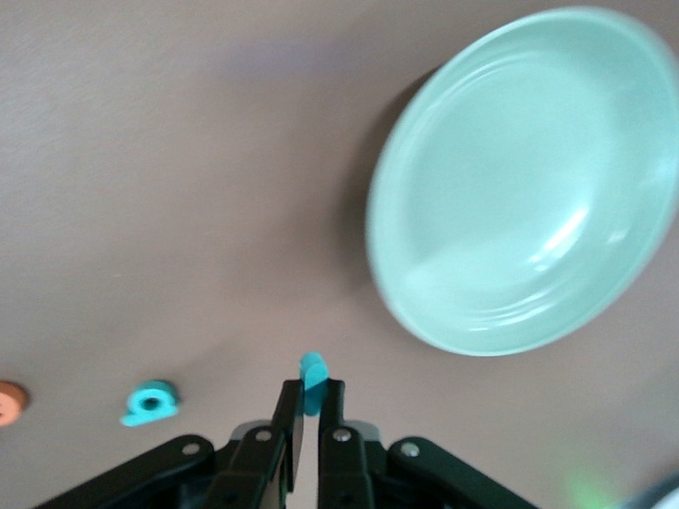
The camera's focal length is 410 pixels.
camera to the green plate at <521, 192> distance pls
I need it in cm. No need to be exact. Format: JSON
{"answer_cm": 25}
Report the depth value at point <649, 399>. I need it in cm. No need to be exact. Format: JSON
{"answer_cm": 37}
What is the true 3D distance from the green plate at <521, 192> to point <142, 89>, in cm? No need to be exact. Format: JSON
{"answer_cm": 22}
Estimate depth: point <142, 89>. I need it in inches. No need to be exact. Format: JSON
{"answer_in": 7}
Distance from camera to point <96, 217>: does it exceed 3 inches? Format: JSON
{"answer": true}
